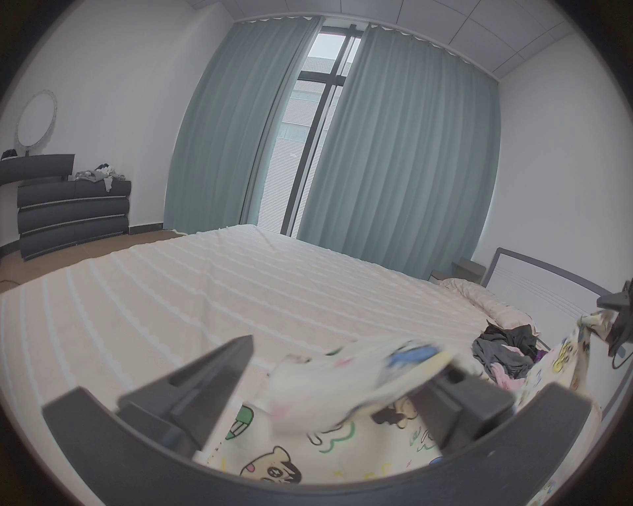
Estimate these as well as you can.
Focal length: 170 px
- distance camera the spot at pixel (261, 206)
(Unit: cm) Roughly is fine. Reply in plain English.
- From the lens, the spot at pixel (261, 206) is about 152 cm away.
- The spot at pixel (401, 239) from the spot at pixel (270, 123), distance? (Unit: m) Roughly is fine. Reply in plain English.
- The segment joining the spot at pixel (401, 239) and the spot at pixel (270, 123) has a length of 1.54 m.
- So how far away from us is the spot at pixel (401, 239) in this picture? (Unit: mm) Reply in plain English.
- The spot at pixel (401, 239) lies at roughly 1364 mm from the camera.
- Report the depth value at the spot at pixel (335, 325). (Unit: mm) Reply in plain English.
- From the viewpoint of this photo, the spot at pixel (335, 325) is 391 mm away.
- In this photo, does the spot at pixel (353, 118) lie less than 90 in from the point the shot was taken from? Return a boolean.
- true
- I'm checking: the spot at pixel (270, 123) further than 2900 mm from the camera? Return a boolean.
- false
